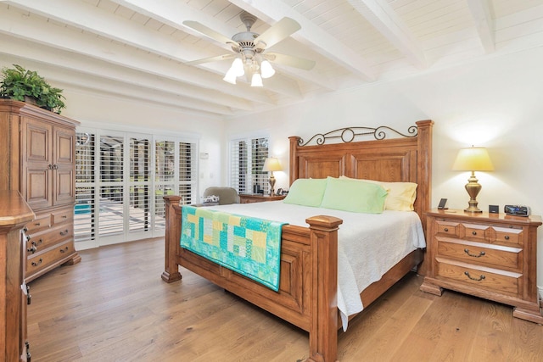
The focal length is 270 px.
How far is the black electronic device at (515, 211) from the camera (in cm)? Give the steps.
Edges: (503, 208), (529, 211)
True span ≈ 23.9 cm
Span in the image = sqrt((529 - 503)^2 + (211 - 208)^2) = 26 px
Distance = focal length * true span / span in the image = 270 * 23.9 / 26 = 248.2 cm
